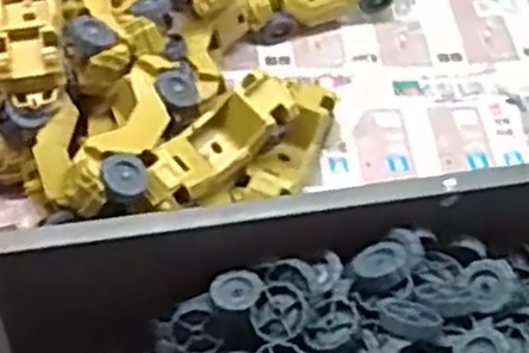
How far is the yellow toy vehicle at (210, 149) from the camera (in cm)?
72.3
